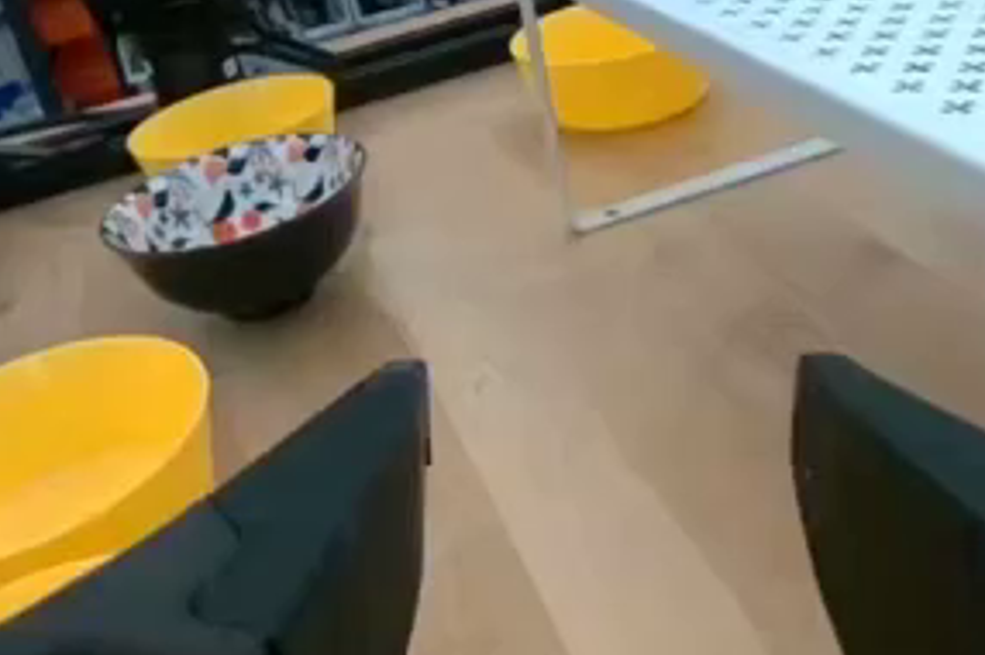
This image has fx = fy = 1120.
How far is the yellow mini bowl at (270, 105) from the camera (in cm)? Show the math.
Actual size: about 11.7 cm
Opposite edges: (128, 144), (333, 96)
Size in the image = sqrt((333 - 128)^2 + (144 - 96)^2) = 211 px
Distance from the camera = focal length * actual size / size in the image = 1120 * 11.7 / 211 = 62.1 cm
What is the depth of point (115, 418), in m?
0.395
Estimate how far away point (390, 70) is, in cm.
75.9
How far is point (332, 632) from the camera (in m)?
0.070
